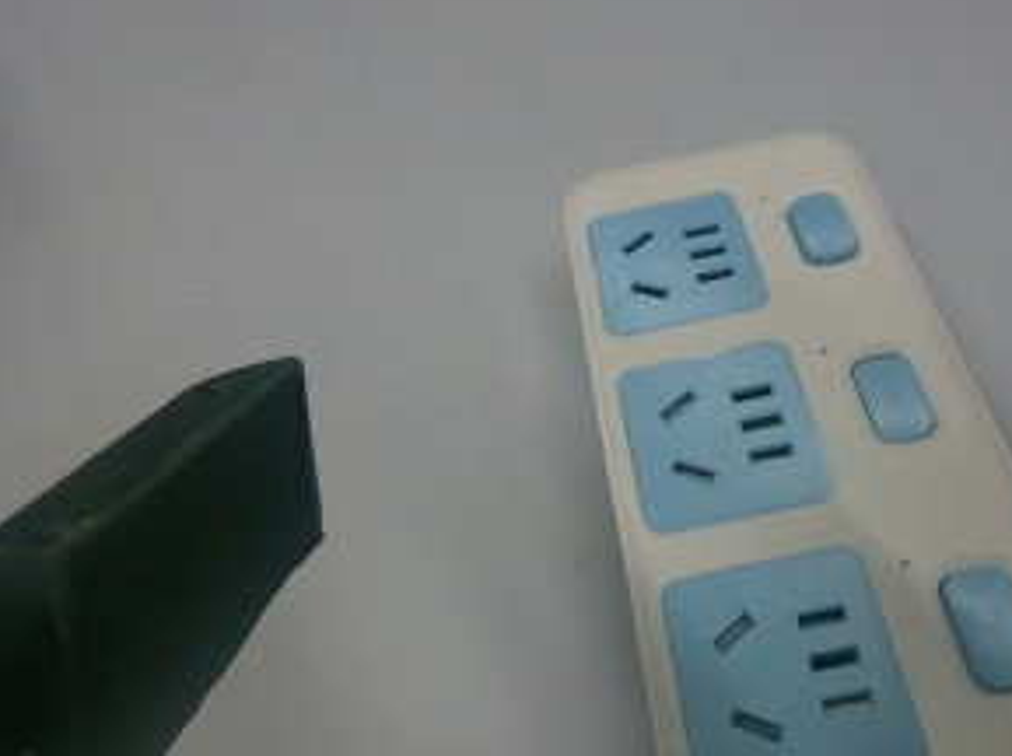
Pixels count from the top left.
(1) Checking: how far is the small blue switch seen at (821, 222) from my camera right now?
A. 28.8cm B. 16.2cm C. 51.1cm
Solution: B
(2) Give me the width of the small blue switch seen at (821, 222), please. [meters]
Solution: 0.012m.
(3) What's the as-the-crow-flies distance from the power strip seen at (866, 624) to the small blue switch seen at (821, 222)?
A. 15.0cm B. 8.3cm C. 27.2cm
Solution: B
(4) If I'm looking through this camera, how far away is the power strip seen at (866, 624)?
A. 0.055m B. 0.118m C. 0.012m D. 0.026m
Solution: B
